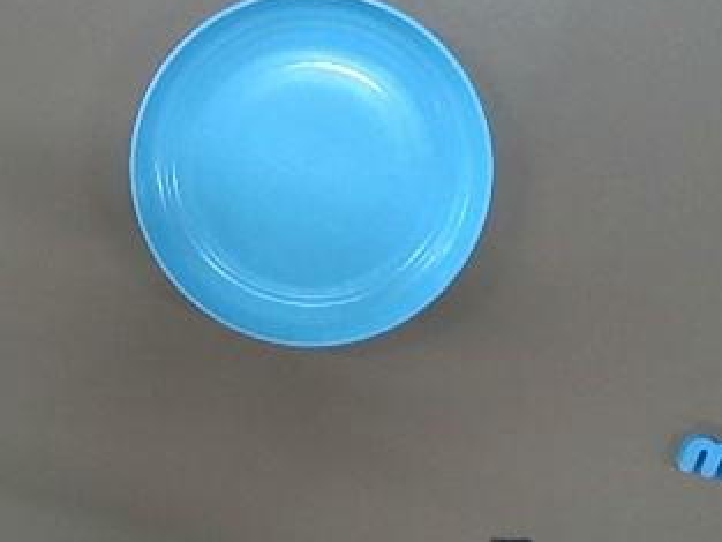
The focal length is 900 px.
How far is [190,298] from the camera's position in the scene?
501 mm

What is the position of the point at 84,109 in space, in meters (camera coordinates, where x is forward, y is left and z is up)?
(0.494, 0.158, 0.092)

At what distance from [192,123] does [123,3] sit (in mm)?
77

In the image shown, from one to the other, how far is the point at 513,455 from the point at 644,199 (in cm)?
17.2

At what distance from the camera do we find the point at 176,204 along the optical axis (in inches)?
19.49

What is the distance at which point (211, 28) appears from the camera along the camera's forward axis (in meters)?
0.46

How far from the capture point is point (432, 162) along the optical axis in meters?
0.50

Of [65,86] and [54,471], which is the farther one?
[54,471]

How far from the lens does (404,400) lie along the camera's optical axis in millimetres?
549

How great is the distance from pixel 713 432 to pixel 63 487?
1.315 ft

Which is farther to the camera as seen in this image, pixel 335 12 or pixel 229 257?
pixel 229 257

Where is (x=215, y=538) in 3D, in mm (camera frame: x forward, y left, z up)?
(570, 93, -169)

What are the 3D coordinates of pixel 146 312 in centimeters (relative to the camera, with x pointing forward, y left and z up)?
(52.8, 12.9, -2.5)

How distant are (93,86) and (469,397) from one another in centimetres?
28.7

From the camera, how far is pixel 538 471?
1.852ft

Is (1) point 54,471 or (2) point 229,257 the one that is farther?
(1) point 54,471

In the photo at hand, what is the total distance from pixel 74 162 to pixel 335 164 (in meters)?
0.15

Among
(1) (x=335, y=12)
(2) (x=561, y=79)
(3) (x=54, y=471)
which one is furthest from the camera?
(3) (x=54, y=471)

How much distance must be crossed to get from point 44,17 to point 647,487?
0.45 metres

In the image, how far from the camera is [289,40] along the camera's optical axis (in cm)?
47.9

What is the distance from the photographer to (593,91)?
19.82 inches

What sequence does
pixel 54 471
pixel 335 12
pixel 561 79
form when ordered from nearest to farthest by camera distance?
1. pixel 335 12
2. pixel 561 79
3. pixel 54 471

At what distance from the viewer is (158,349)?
0.53 m
